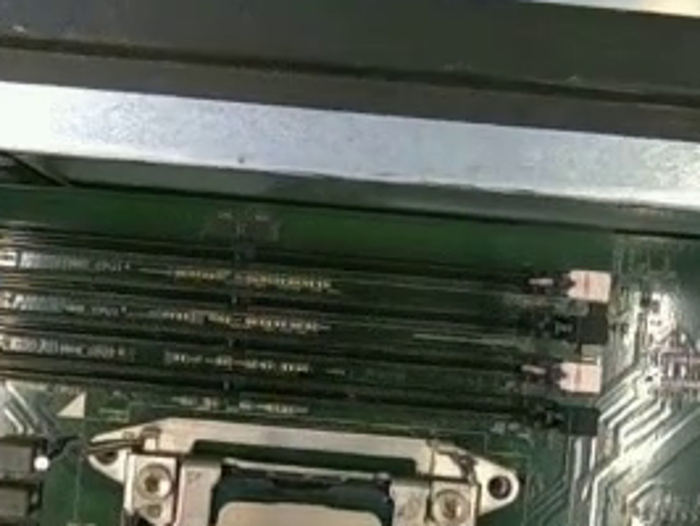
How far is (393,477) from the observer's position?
0.816 feet

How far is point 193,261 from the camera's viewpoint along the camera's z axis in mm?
250

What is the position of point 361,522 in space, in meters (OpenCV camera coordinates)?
(0.002, 0.061, 0.245)

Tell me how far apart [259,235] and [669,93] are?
6.16 inches

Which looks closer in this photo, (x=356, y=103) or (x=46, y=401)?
(x=356, y=103)

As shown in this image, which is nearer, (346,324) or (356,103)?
(356,103)

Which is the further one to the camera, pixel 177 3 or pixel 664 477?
pixel 664 477

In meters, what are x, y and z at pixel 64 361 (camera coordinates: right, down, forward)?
(-0.069, 0.024, 0.247)

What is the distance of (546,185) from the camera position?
105mm

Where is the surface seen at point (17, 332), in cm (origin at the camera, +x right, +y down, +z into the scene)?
(-8.0, 1.7, 24.5)

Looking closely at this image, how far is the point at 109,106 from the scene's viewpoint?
101mm

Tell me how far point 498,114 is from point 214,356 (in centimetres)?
15.8

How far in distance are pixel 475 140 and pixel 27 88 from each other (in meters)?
0.044

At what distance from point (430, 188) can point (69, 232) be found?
6.33 inches

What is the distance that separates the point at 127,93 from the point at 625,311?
0.602 ft

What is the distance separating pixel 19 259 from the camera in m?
0.245

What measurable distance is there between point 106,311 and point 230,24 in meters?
0.158

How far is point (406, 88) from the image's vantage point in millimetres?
103

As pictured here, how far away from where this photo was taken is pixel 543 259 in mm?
256

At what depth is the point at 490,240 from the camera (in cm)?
25.5

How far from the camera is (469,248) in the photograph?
0.255 meters
